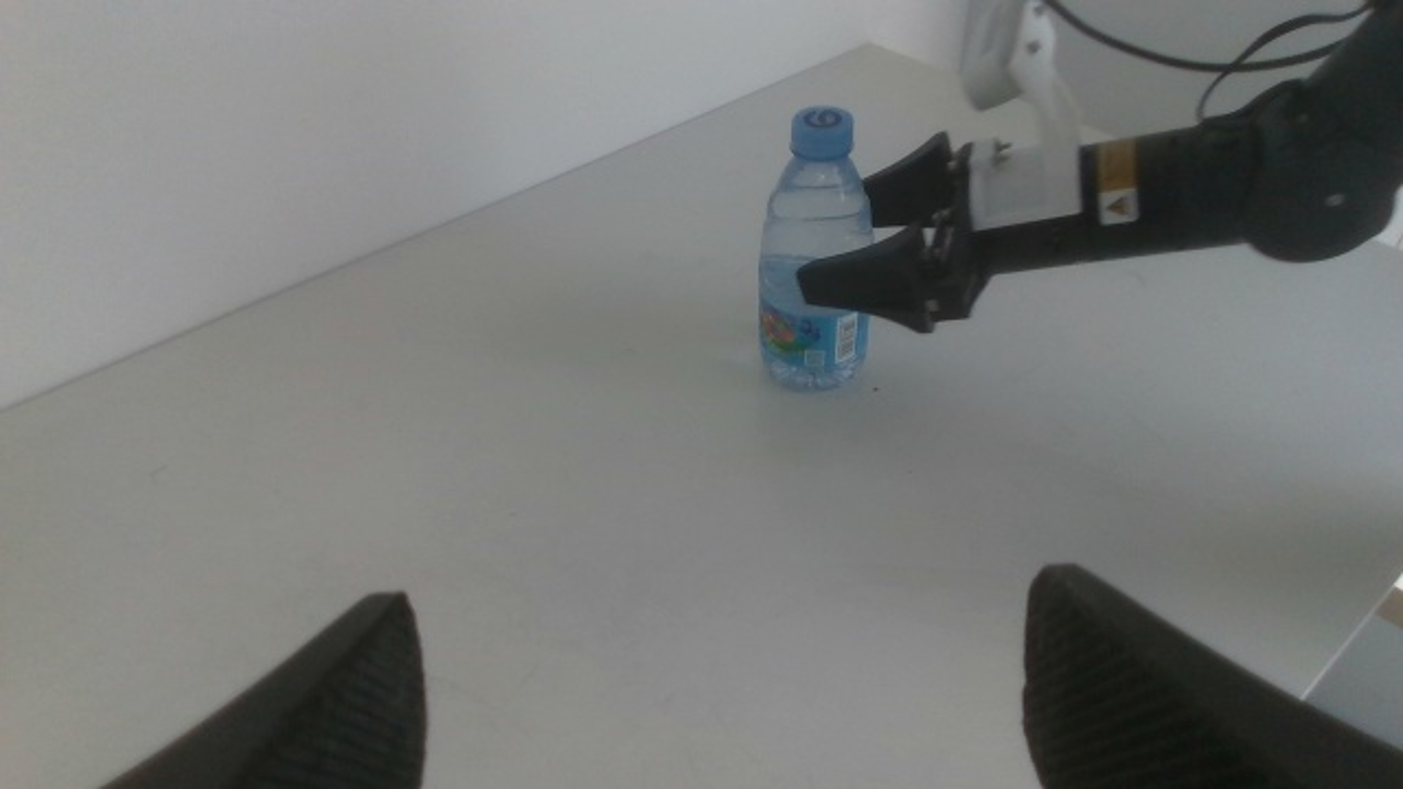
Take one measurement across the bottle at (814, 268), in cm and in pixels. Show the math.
Real span ≈ 15.7 cm
Endpoints: (809, 389), (822, 107)
Span in pixels = √((822 − 809)² + (389 − 107)²) = 282 px
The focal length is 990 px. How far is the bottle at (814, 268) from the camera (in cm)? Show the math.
Depth = focal length × real span ÷ span in pixels = 990 × 15.7 ÷ 282 = 55.1 cm
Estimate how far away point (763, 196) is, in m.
0.750
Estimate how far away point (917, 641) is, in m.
0.454
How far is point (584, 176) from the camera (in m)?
0.788
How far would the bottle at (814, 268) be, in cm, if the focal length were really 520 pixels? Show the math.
Depth = focal length × real span ÷ span in pixels = 520 × 15.7 ÷ 282 = 29.0 cm
